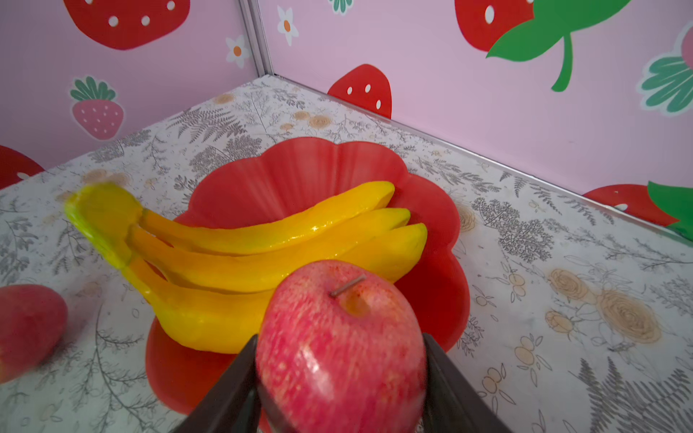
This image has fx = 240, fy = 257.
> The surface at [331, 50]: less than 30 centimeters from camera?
nope
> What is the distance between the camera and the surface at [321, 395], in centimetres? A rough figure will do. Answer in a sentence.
I'd estimate 6 centimeters.
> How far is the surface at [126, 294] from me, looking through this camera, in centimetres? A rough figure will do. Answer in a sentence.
I'd estimate 23 centimeters.
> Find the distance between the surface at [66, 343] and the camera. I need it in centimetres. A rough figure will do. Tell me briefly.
20 centimeters, roughly.
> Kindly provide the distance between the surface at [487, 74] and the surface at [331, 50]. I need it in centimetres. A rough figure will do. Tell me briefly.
Estimated: 27 centimeters.
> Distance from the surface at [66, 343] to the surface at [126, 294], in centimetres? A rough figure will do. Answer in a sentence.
I get 5 centimeters.
